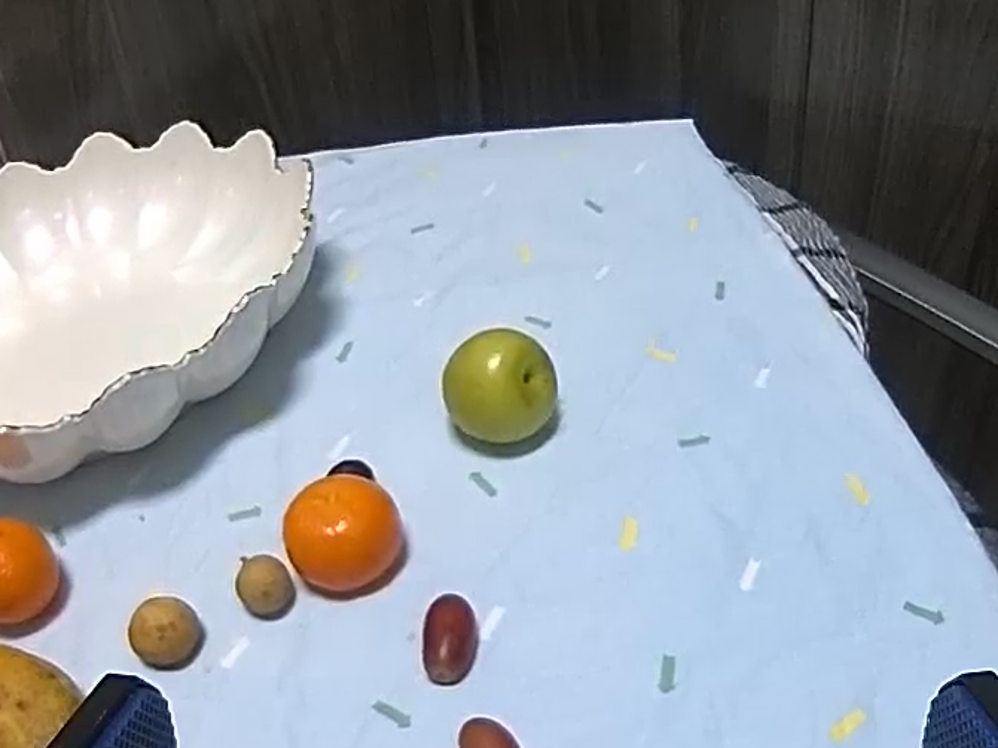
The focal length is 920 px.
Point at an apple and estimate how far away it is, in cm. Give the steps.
Pixel: (497, 378)
Edge pixels: (499, 327), (499, 445)
Apparent size = 445 - 327 = 118 px
True size: about 4.8 cm
Distance from the camera = focal length * true size / apparent size = 920 * 4.8 / 118 = 37.4 cm
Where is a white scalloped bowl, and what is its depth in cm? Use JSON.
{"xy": [51, 324], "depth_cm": 47.8}
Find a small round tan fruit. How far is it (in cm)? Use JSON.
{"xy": [165, 634], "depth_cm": 30.4}
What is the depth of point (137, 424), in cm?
35.7
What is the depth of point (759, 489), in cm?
36.0
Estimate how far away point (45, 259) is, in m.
0.504
